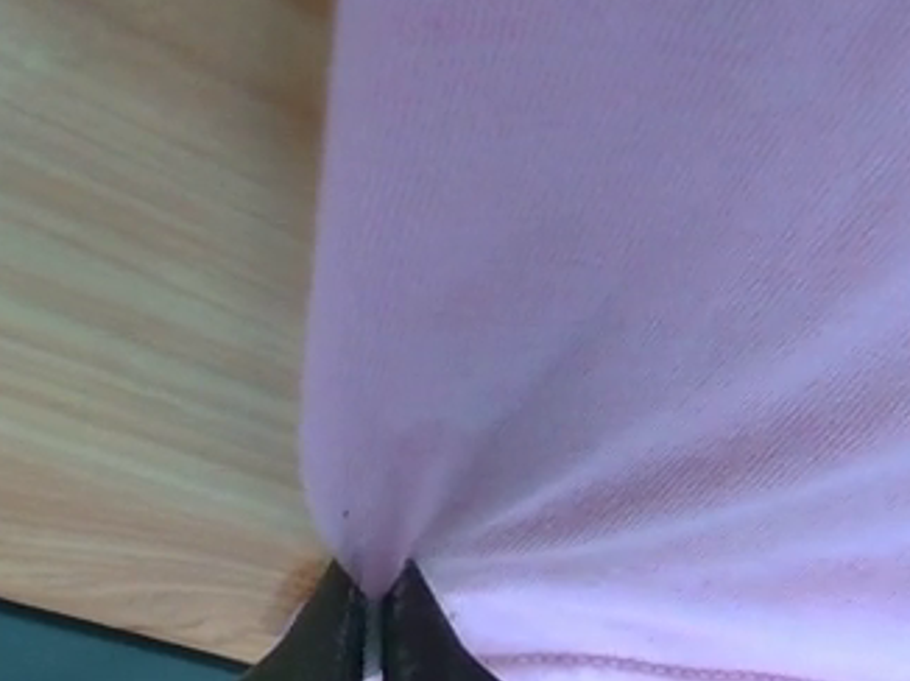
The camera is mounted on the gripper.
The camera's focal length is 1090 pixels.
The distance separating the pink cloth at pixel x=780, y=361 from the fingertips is 7cm.
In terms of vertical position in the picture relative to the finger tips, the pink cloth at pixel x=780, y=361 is further up.
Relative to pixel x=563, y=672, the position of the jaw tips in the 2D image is higher.
